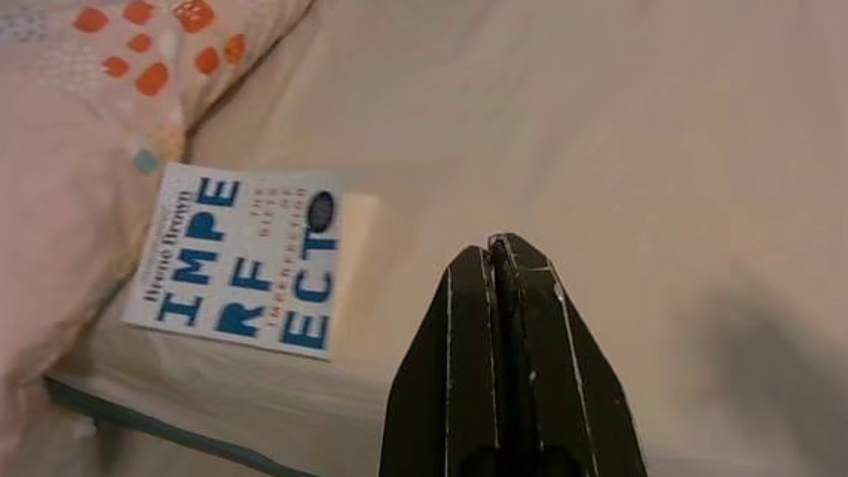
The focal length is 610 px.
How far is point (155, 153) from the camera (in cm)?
55.1
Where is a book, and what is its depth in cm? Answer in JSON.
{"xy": [250, 260], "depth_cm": 49.4}
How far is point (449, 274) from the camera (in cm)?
9.1
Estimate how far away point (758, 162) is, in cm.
50.0
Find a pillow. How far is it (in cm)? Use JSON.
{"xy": [74, 69], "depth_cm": 53.3}
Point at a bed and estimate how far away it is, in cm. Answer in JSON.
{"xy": [594, 98], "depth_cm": 57.2}
